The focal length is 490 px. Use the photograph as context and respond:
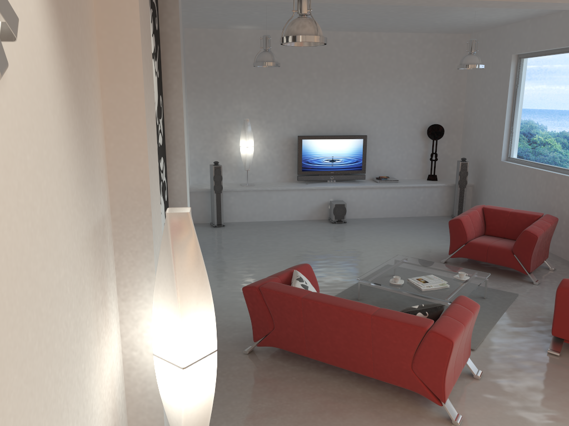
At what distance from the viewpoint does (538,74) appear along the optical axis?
7.85 m

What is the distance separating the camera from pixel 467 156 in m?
9.88

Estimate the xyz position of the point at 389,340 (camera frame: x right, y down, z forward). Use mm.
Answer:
(769, 936, 3601)

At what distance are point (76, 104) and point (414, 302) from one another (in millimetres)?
4594

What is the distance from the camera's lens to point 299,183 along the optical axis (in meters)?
9.63

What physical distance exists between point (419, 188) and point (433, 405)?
6321 mm

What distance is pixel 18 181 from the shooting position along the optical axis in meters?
1.35

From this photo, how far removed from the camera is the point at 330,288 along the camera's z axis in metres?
6.05

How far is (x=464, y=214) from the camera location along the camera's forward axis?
6.88 metres

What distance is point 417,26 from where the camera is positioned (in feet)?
28.4

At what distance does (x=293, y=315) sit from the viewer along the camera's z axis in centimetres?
403

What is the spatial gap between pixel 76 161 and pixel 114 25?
2.52ft

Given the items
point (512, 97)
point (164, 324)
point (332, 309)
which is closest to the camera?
point (164, 324)

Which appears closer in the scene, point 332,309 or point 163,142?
point 332,309

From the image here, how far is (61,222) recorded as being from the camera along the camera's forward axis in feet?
5.59

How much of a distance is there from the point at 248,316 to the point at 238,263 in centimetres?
173

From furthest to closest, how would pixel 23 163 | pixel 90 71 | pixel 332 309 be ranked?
pixel 332 309, pixel 90 71, pixel 23 163

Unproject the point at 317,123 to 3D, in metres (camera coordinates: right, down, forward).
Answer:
(0.65, -1.75, 9.63)

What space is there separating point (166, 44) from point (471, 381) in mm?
4214

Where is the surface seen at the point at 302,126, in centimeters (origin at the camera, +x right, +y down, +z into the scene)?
(34, -168, 961)

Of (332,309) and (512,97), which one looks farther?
(512,97)

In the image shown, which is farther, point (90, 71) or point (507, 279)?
point (507, 279)

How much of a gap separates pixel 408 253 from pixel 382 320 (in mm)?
4009
